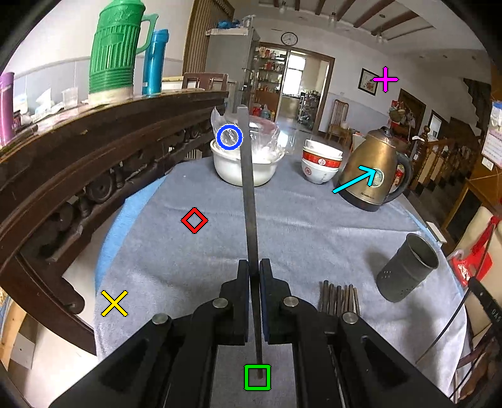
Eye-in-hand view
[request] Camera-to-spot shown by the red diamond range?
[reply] roughly 13.2 inches
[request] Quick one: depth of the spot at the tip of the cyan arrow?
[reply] roughly 16.1 inches
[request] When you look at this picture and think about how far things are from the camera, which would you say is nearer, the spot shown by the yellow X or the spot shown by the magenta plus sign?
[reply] the spot shown by the yellow X
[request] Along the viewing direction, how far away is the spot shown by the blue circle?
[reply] roughly 15.0 inches
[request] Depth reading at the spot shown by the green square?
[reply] roughly 6.0 inches
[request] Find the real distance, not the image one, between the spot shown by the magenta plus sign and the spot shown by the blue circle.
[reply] roughly 197.8 inches
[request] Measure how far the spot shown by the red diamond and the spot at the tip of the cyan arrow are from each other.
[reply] roughly 17.2 inches
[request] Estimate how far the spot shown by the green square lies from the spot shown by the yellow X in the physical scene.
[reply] roughly 7.7 inches
